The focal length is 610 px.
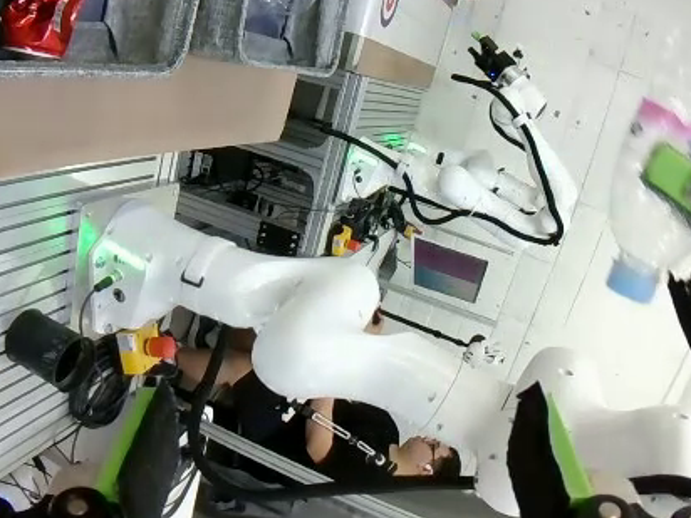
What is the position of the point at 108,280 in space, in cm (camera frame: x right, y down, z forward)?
(-33.9, 3.2, 82.7)

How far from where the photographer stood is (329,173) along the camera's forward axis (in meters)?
1.87

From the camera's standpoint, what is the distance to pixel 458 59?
316.8cm

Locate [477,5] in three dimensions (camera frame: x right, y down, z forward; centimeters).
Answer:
(74.0, -139.2, 311.4)

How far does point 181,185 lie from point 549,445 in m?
2.13

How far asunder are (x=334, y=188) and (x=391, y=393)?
119.4cm

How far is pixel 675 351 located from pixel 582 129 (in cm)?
139.6

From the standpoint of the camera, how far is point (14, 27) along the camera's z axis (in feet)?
1.23

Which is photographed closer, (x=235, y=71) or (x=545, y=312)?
(x=235, y=71)

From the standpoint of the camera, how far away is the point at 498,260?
3355 millimetres

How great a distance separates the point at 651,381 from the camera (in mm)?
3289

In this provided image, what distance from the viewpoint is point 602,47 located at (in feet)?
9.64

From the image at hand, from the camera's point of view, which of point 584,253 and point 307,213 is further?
point 584,253

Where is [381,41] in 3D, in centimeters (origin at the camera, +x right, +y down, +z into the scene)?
(12.1, -69.9, 186.9)

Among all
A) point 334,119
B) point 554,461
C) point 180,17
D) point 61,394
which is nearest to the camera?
point 554,461

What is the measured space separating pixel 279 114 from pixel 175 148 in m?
0.28

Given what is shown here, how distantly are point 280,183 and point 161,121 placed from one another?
58.41 inches

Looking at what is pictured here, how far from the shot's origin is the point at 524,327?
3.48m

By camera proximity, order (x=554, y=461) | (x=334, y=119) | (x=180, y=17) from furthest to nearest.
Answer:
(x=334, y=119)
(x=180, y=17)
(x=554, y=461)

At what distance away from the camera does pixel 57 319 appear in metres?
0.81

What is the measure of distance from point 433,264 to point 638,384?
1601mm

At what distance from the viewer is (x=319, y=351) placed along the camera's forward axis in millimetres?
746
